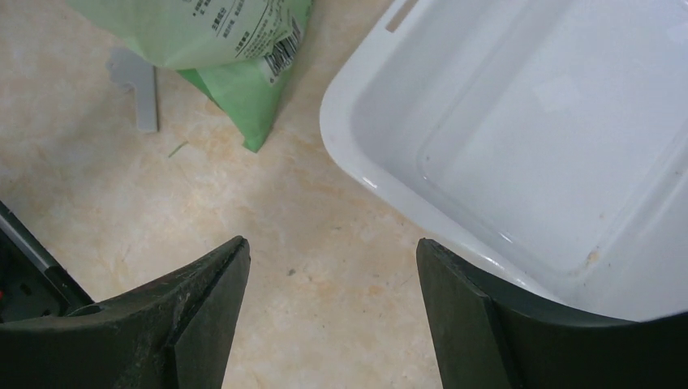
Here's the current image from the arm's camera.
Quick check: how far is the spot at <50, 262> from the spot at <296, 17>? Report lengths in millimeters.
370
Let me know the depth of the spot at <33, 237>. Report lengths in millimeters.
383
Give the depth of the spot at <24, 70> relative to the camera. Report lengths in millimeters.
406
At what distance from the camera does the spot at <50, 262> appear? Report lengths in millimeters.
377
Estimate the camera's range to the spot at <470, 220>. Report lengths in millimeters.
348
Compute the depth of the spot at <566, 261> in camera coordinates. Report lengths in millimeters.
338
